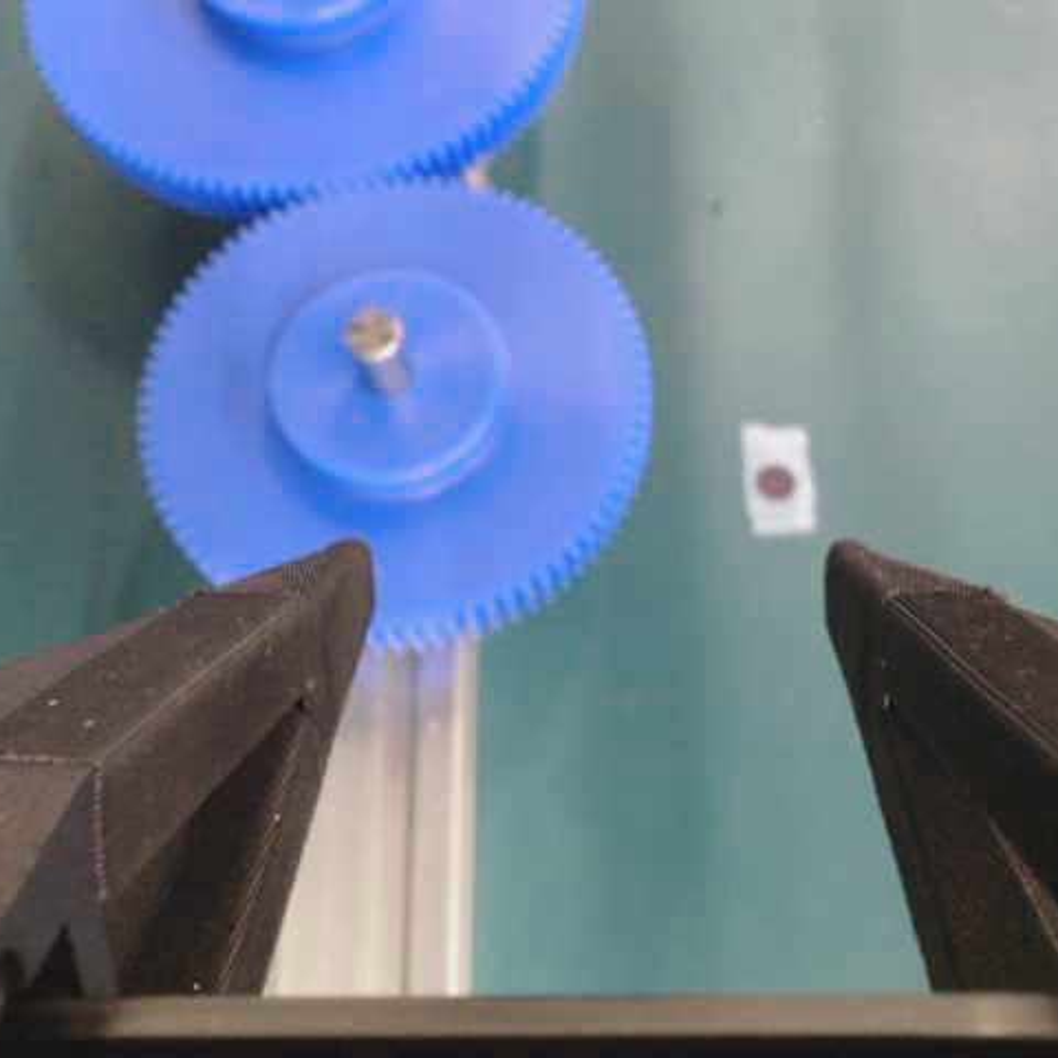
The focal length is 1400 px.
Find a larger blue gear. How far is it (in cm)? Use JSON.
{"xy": [241, 109], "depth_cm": 37.0}
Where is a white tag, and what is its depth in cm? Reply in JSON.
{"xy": [781, 490], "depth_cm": 38.4}
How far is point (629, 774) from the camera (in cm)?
35.5
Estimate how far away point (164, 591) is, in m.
0.373
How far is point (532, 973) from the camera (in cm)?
33.7
